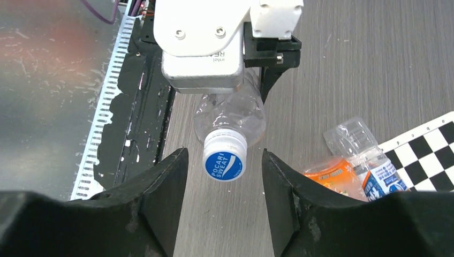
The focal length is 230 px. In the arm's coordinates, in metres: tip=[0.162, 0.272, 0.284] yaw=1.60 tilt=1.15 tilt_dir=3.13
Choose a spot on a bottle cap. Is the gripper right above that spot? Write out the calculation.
Bottle cap: at (226, 144)
Going straight down, the gripper lands at: (223, 155)
Gap right in the image ≈ 0.001 m
Gap up in the image ≈ 0.008 m
Image right, in the arm's axes = (cos(yaw), sin(yaw)) = (cos(1.60), sin(1.60)) = (-0.029, 1.000)
Image up, in the arm's axes = (-sin(yaw), cos(yaw)) = (-1.000, -0.029)
Move = gap right · image right + gap up · image up = 0.001 · (-0.029, 1.000) + 0.008 · (-1.000, -0.029) = (-0.008, 0.001) m
New position = tip + move = (0.162, 0.272) + (-0.008, 0.001) = (0.154, 0.273) m
Distance to move = √((-0.008)² + 0.001²) = 0.008 m
Lined up (within 0.02 m)? 0.008 < 0.02, so yes
